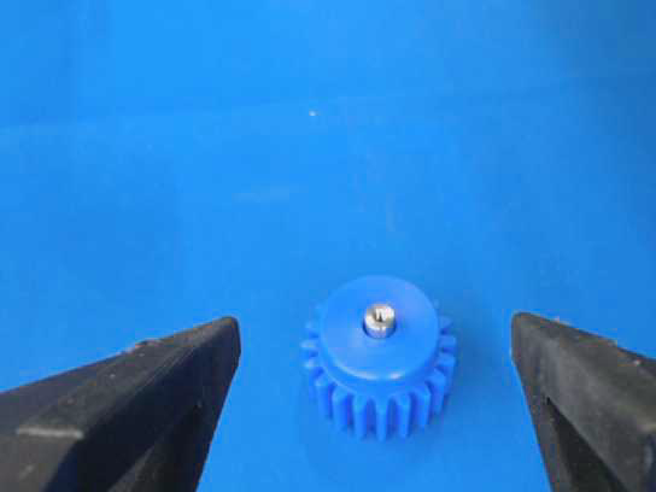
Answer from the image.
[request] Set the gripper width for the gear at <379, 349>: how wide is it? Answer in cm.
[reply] About 6.5 cm.
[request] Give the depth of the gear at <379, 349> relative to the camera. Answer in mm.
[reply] About 306 mm.
